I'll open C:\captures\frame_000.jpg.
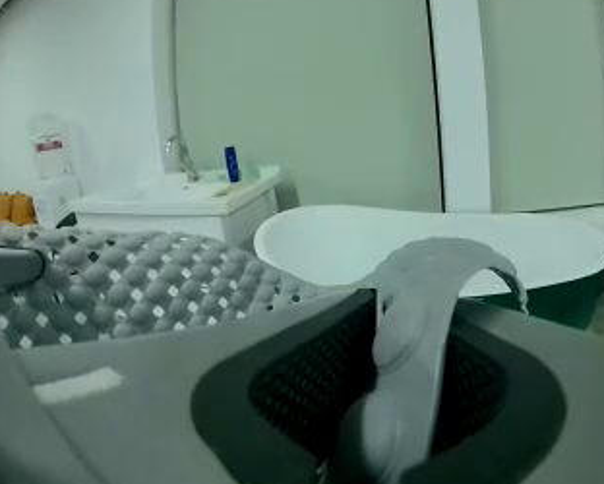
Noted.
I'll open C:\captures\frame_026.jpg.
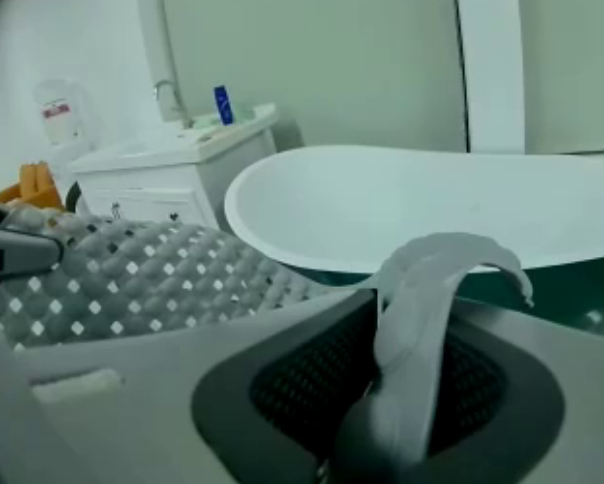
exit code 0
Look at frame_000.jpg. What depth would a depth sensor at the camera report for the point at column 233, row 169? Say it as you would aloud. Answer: one hundred thirty-five centimetres
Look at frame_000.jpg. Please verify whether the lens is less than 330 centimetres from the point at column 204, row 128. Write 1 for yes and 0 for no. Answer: 1
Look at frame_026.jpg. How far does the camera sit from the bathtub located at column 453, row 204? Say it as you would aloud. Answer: ninety-one centimetres
